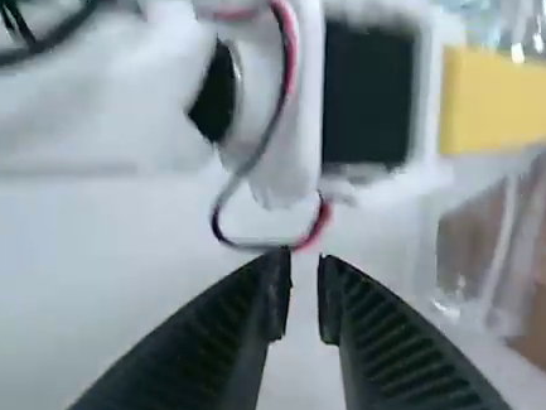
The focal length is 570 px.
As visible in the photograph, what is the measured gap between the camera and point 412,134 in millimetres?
128

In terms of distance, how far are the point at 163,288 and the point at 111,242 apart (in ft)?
0.256

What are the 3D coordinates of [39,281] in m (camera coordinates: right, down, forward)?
(-0.157, 0.052, 0.406)

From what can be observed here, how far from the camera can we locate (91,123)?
10.4 cm

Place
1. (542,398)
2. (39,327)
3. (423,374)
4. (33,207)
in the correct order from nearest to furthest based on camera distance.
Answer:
1. (423,374)
2. (542,398)
3. (39,327)
4. (33,207)

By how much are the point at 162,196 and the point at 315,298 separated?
0.194m

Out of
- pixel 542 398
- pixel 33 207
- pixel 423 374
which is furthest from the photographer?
pixel 33 207

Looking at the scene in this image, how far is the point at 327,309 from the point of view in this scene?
0.417ft

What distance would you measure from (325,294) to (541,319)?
6.61 inches

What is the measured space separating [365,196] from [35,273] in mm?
347

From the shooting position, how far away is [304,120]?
11.6 centimetres

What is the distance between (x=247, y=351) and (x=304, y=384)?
7.70 inches

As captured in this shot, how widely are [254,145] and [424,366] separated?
0.190 feet

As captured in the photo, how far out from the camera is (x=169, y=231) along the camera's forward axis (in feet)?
1.438

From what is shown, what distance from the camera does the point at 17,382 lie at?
323mm

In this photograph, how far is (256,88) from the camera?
0.121 metres

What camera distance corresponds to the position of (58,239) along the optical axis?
0.453m

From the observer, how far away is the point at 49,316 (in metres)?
0.372

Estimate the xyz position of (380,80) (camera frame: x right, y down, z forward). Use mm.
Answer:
(23, -27, 123)

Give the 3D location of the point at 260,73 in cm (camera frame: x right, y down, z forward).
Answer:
(-0.3, -2.8, 12.1)

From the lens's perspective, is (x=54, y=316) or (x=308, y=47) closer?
(x=308, y=47)

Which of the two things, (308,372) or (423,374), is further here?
(308,372)

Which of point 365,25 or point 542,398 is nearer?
point 365,25
